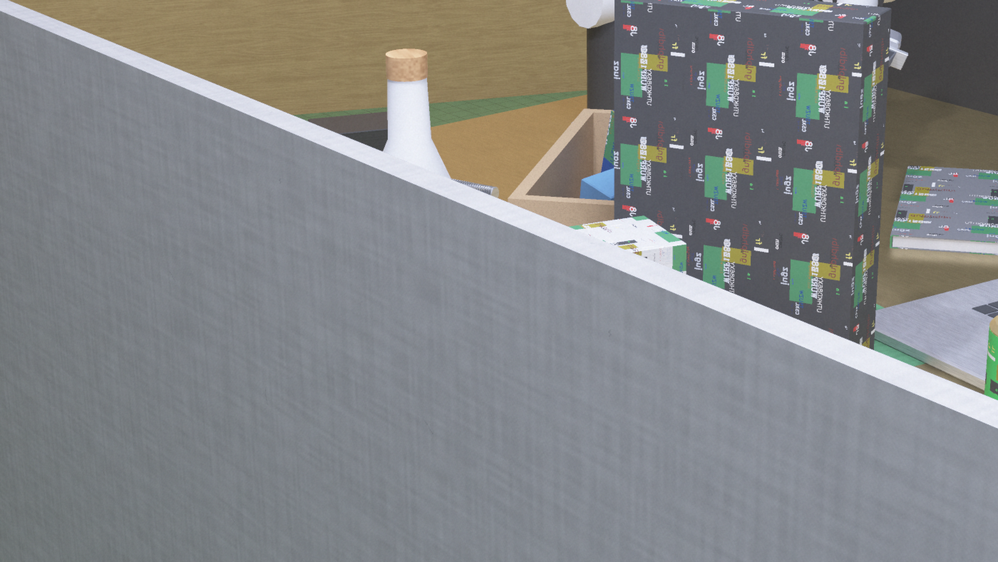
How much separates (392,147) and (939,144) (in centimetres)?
99.9

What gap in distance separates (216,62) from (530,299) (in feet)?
13.686

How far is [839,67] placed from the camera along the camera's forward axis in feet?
4.556

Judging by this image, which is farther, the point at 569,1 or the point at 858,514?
the point at 569,1

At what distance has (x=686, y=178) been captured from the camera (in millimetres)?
1482

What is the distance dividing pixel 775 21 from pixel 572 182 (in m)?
0.462

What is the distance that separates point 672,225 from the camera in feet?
4.925

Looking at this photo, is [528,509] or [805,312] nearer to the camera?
[528,509]

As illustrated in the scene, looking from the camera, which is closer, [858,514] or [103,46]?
[858,514]

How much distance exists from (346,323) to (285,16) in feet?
13.116

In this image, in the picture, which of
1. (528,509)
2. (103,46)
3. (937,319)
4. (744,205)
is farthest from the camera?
(937,319)

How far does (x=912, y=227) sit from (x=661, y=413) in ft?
3.471

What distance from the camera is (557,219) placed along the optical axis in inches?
64.62

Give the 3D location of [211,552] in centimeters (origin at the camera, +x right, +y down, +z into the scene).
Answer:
(-20.3, 19.1, 135.3)

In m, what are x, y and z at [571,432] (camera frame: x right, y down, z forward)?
(0.036, 0.075, 0.950)

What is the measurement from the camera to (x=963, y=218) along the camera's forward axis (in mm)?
1906

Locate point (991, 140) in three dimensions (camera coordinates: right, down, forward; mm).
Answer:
(569, -162, 2212)

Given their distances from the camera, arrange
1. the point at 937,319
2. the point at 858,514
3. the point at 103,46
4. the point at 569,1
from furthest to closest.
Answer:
the point at 569,1
the point at 937,319
the point at 103,46
the point at 858,514

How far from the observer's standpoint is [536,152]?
219.9 centimetres

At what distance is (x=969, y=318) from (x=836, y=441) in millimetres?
905

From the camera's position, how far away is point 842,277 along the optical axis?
4.723 ft

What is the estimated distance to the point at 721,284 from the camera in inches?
58.86

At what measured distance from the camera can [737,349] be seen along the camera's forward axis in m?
0.831
